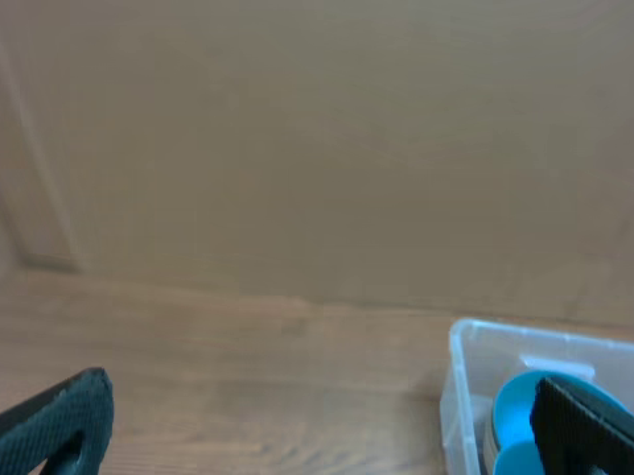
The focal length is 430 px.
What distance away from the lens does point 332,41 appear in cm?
47.0

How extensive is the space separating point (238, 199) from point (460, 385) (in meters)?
0.373

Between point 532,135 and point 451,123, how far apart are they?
10.1cm

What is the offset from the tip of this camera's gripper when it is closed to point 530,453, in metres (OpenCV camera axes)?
(0.183, 0.152, 0.267)

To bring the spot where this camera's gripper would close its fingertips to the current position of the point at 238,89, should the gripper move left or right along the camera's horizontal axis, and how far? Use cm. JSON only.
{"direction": "left", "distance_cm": 9.4}

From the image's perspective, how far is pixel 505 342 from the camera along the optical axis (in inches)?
20.32

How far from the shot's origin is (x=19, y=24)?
495 mm

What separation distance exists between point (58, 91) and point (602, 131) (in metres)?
0.668

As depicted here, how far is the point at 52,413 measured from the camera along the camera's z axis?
76mm

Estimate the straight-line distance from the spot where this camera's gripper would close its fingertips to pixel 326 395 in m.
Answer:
0.514

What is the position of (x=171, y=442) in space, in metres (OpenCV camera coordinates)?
(-0.175, 0.246, 0.514)

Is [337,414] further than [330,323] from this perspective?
No

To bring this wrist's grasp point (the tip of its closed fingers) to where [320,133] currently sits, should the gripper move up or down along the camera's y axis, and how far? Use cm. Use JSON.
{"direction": "up", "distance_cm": 16.4}

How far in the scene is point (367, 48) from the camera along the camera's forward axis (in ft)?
1.543

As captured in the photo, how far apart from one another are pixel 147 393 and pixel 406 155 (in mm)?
457

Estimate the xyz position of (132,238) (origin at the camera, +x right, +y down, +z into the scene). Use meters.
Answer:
(-0.287, 0.001, 0.674)

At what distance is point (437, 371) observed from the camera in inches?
24.35

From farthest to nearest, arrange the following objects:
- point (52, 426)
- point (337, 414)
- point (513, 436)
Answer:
point (337, 414) > point (513, 436) > point (52, 426)

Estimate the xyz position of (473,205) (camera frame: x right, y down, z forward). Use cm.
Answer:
(21.3, -4.4, 57.9)

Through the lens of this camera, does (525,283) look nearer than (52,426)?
No

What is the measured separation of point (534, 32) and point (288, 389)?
519mm

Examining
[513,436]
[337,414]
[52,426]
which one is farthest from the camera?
[337,414]

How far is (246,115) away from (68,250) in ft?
1.317

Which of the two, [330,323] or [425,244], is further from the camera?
[330,323]

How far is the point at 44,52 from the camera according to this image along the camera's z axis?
51.1cm

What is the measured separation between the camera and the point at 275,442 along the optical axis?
1.711ft

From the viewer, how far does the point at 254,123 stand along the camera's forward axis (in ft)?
1.766
